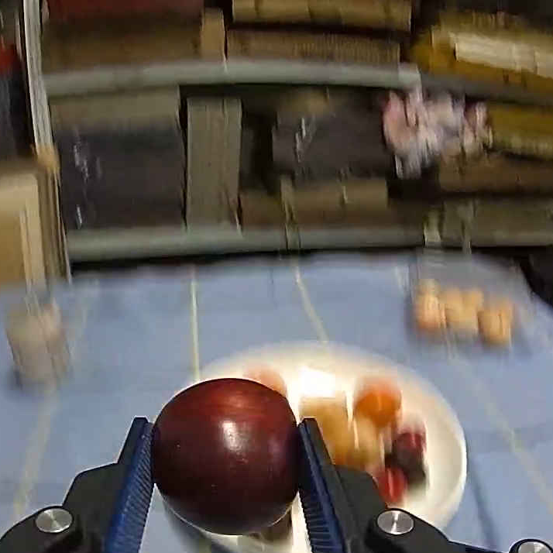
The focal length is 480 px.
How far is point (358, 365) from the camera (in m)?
0.474
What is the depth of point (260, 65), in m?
1.239
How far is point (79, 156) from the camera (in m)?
1.343
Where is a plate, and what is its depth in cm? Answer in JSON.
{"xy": [311, 369], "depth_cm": 48.7}
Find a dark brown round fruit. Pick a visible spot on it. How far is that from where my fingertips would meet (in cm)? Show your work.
Where the fingertips would meet: pixel (225, 434), depth ≈ 13.1 cm
Dark brown round fruit: pixel (225, 438), depth ≈ 10.2 cm
Forward = object depth - fingertip depth = 10.2 - 13.1 = -2.9 cm
Right of the fingertips ≈ 0.0 cm
Down from the fingertips ≈ -0.7 cm
Straight-line distance = √(forward² + right² + down²) = √((-2.9)² + 0.0² + (-0.7)²) = 3.0 cm
